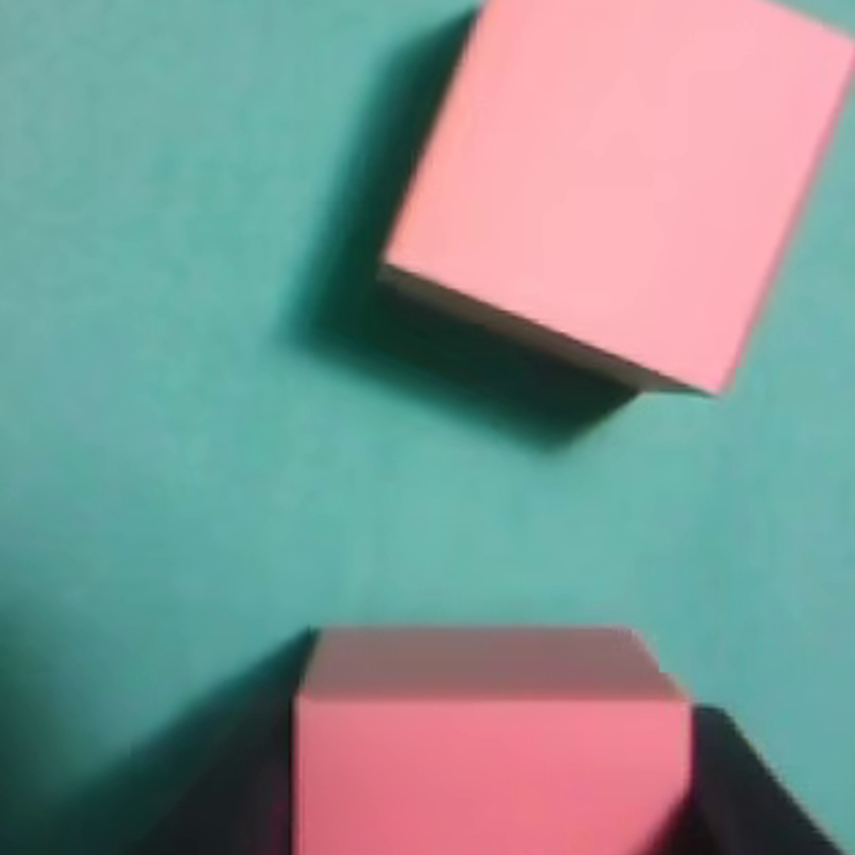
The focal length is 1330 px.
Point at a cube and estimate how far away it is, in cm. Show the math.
Location: (608, 189)
Edges: (454, 87), (794, 227)
Size in the image = √((794 − 454)² + (227 − 87)²) = 368 px
Physical size ≈ 3.0 cm
Distance from the camera = focal length × physical size / size in the image = 1330 × 3.0 / 368 = 10.8 cm
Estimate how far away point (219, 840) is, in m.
0.09
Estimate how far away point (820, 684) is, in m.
0.14
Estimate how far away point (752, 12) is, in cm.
10.8
